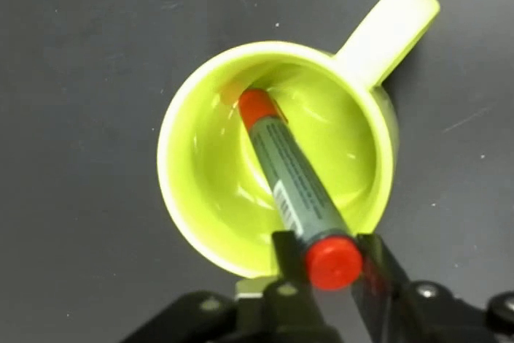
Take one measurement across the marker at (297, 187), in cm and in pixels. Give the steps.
True size ≈ 1.6 cm
Opposite edges: (274, 198), (318, 178)
Size in pixels = √((318 − 274)² + (198 − 178)²) = 48 px
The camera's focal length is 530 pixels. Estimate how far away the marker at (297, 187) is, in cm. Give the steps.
Depth = focal length × true size ÷ size in pixels = 530 × 1.6 ÷ 48 = 17.7 cm
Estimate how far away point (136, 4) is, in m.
0.295
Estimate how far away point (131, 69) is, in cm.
30.6
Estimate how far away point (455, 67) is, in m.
0.251
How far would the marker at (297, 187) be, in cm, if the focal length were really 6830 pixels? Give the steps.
Depth = focal length × true size ÷ size in pixels = 6830 × 1.6 ÷ 48 = 227.7 cm
